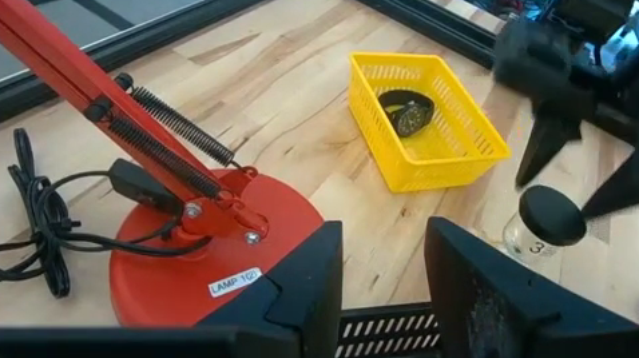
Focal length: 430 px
Using a camera frame where z increases straight out from the lens, is the z value of the black round cap @ (550, 214) smaller than that of the black wristwatch?
Answer: yes
Two claims: the black wristwatch is to the left of the black round cap @ (550, 214), or the black wristwatch is to the right of the black round cap @ (550, 214), from the camera's view. Which direction appears in the false claim: left or right?
Answer: right
If the black round cap @ (550, 214) slid a bit leftward in the camera's view, would the room between it and the gripper become smaller or larger?
Answer: smaller
In OpenGL-style texture coordinates with v = 0 at the bottom of the image, which has the smaller v, the black round cap @ (550, 214) or the black wristwatch?
Answer: the black round cap
Would the black round cap @ (550, 214) need a longer hook than the black wristwatch to pull it in to the camera?
Answer: no
